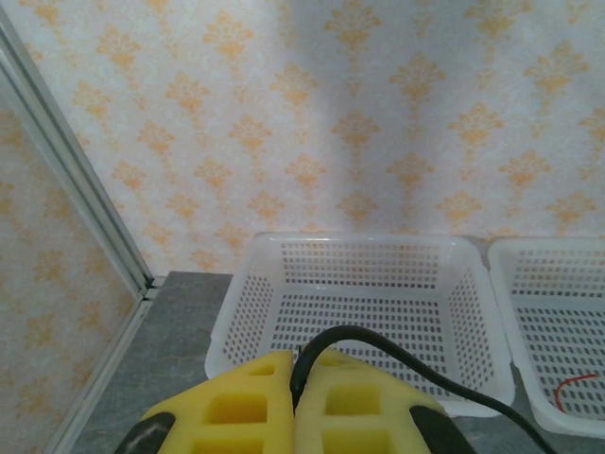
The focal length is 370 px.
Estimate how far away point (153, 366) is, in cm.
57.5
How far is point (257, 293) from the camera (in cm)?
57.9
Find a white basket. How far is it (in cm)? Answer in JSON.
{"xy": [546, 279], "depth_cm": 55.2}
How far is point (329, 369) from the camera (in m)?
0.078
